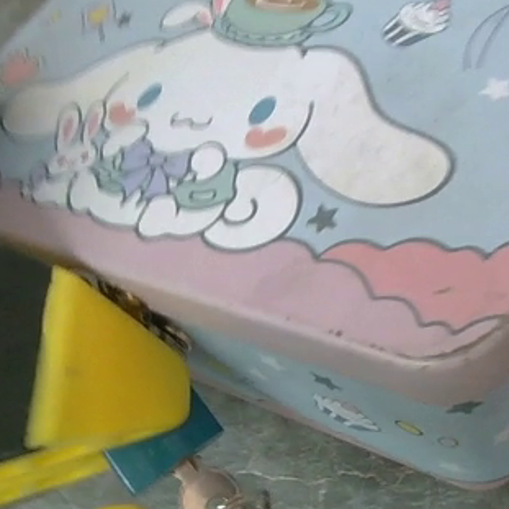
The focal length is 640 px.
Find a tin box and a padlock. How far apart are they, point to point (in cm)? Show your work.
Tin box: pixel (352, 121), depth ≈ 12.7 cm
Padlock: pixel (169, 455), depth ≈ 14.1 cm
Difference across the image ≈ 8.0 cm
Depth difference = 14.1 − 12.7 = 1.4 cm
Distance = √(difference across the image² + depth difference²) = √(8.0² + 1.4²) = 8.1 cm
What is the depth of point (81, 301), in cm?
12.4
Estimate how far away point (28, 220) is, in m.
0.142
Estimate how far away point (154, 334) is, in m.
0.140
